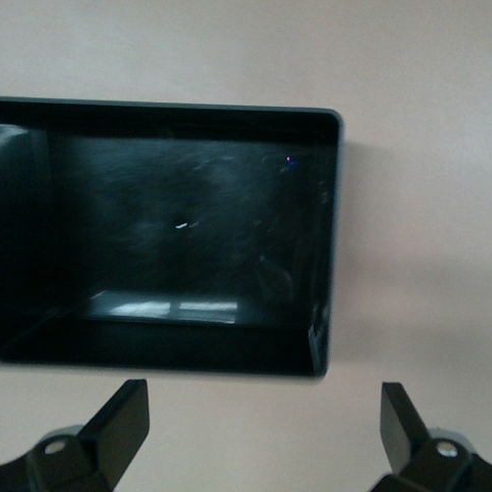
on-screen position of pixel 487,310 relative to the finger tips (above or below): above
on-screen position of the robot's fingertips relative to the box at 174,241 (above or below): below
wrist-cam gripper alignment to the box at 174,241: left by 120 millimeters, then up by 34 millimeters
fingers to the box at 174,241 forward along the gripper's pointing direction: 284 millimeters
